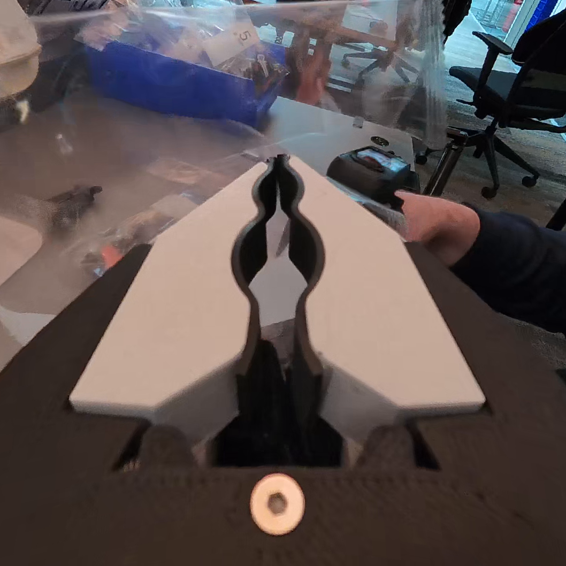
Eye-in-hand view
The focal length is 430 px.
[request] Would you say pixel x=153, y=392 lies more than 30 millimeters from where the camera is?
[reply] Yes
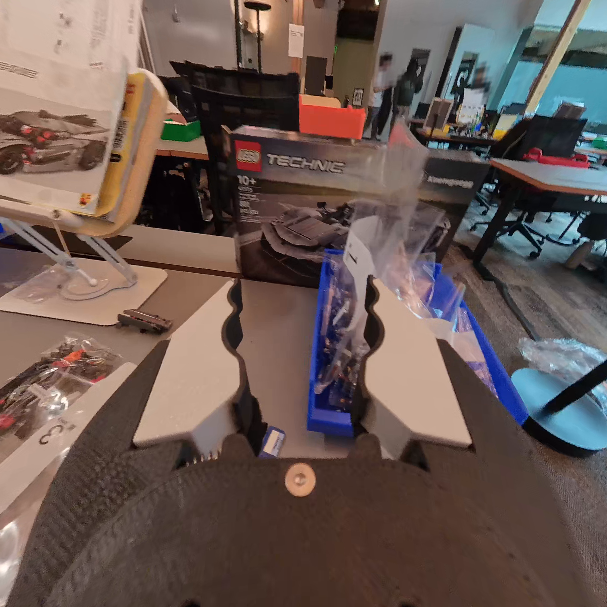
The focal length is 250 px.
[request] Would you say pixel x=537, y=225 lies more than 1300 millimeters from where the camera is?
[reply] Yes
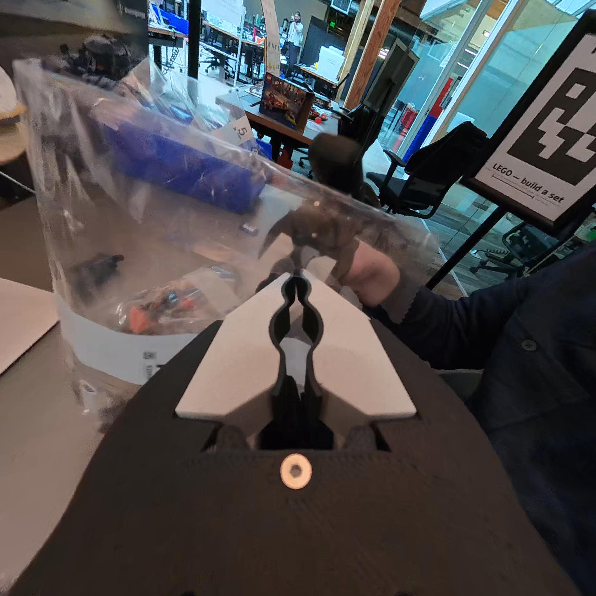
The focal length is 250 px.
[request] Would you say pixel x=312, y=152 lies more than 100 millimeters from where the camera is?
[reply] Yes
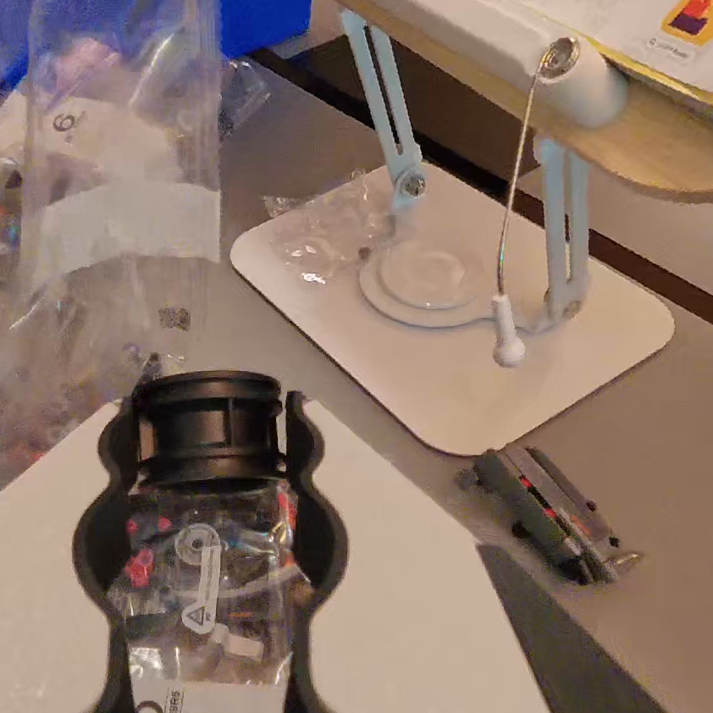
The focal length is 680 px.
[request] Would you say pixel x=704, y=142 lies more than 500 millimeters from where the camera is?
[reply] No
